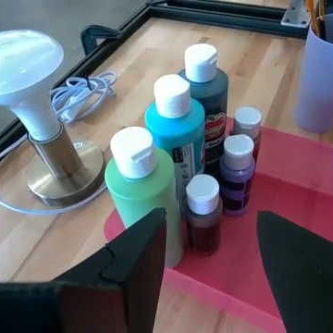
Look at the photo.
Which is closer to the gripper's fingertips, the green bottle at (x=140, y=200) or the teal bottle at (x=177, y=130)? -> the green bottle
